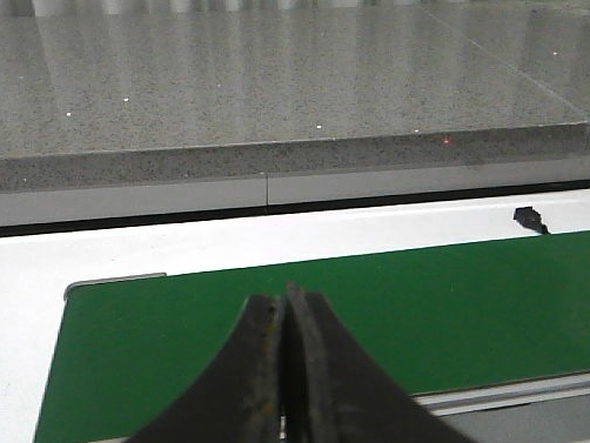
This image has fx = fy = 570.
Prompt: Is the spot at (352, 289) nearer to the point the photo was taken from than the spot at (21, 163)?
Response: yes

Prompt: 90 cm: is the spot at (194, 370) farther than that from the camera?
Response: no

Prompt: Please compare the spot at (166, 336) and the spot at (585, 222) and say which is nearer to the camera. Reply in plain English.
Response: Looks like the spot at (166, 336).

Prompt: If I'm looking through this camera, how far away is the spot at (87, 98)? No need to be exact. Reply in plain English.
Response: Estimated at 73 cm.

